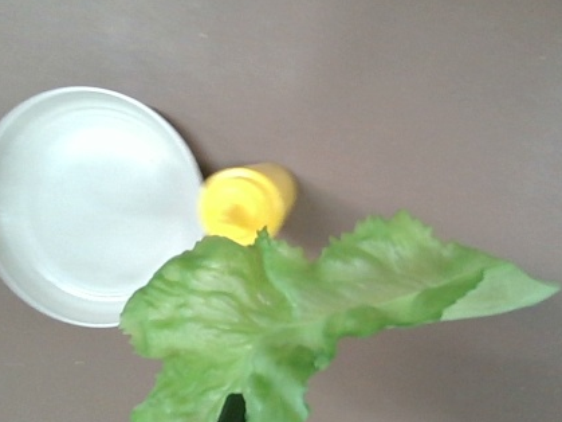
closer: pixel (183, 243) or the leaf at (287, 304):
The leaf at (287, 304)
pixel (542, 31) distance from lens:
38.8 cm
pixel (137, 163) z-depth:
42.3 cm
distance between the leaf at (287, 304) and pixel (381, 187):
25.8 cm
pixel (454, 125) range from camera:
40.1 cm
